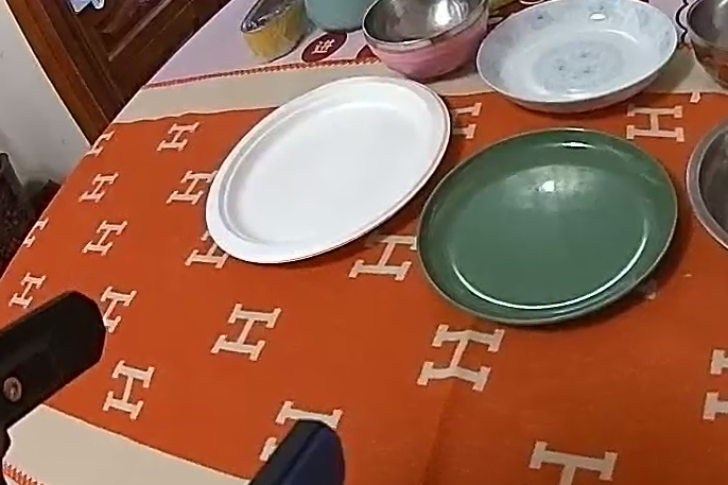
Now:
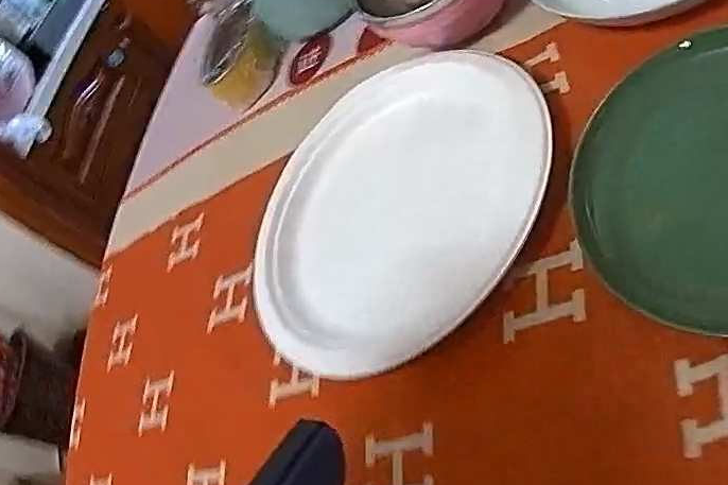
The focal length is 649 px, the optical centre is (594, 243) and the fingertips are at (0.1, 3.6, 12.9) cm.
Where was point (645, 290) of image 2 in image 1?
[440, 272]
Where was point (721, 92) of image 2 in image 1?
[553, 170]
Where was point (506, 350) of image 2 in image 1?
[347, 281]
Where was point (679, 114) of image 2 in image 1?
[521, 174]
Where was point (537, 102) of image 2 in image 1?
[444, 137]
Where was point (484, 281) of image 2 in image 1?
[351, 232]
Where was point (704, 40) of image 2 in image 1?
[564, 134]
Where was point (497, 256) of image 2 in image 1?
[366, 220]
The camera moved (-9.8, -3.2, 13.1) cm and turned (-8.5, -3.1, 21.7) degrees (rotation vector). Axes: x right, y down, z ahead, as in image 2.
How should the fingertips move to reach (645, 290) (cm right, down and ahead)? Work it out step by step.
In image 1: (440, 272)
Lens distortion: small
Corrected for the turn = (440, 272) rotated by (8.5, 3.1, -21.7) degrees = (480, 226)
Shift in x = 480 − 645 = -165 px
Pixels from centre = 480 − 594 = -114 px
Depth = (focal length × move right − pixels from centre × move ahead) ÷ shift = (649 × (-9.8) − (-114) × 13.1) ÷ (-165) = (-6360.2 − (-1493.4)) ÷ (-165) = -4866.8 ÷ (-165) = 29.5 cm
Right of the camera = (x − centre x) × depth ÷ focal length = (645 − 594) × 29.5 ÷ 649 = 2.3 cm
Down from the camera = (y − centre y) × depth ÷ focal length = (290 − 243) × 29.5 ÷ 649 = 2.1 cm
From the fingertips = (right, down, depth) − fingertips = (2.3, 2.1, 29.5) − (0.1, 3.6, 12.9) = (2.2, -1.5, 16.6) cm
Between the fingers? no
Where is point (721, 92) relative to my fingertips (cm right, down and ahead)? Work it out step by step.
In image 1: (553, 170)
Lens distortion: small
Corrected for the turn = (553, 170) rotated by (8.5, 3.1, -21.7) degrees = (544, 87)
Shift in x = 544 − 721 = -177 px
Pixels from centre = 544 − 594 = -50 px
Depth = (focal length × move right − pixels from centre × move ahead) ÷ shift = (649 × (-9.8) − (-50) × 13.1) ÷ (-177) = (-6360.2 − (-655)) ÷ (-177) = -5705.2 ÷ (-177) = 32.2 cm
Right of the camera ≈ 6.5 cm
Down from the camera ≈ -7.7 cm
From the fingertips = (right, down, depth) − fingertips = (6.5, -7.7, 32.2) − (0.1, 3.6, 12.9) = (6.4, -11.3, 19.3) cm
Between the fingers? no
